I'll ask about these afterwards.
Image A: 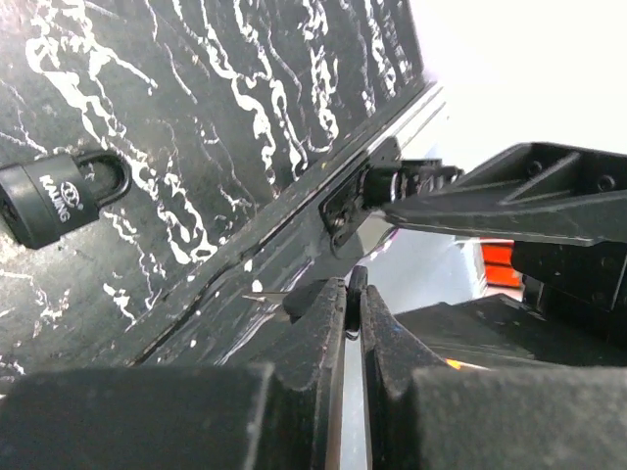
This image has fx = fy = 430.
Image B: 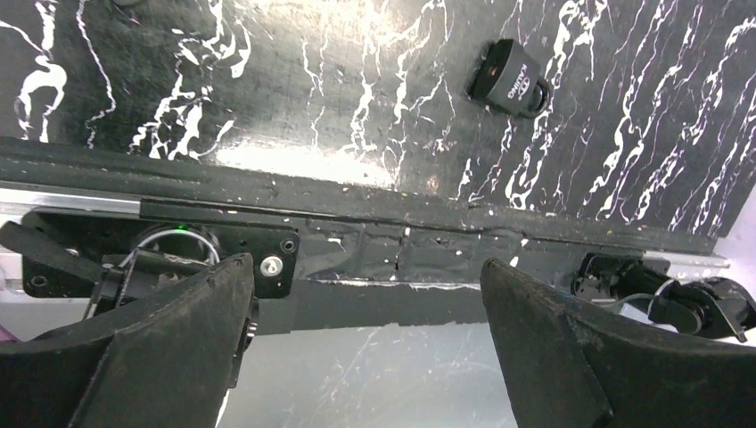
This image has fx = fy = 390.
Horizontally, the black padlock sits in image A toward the left.
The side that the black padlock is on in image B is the right.
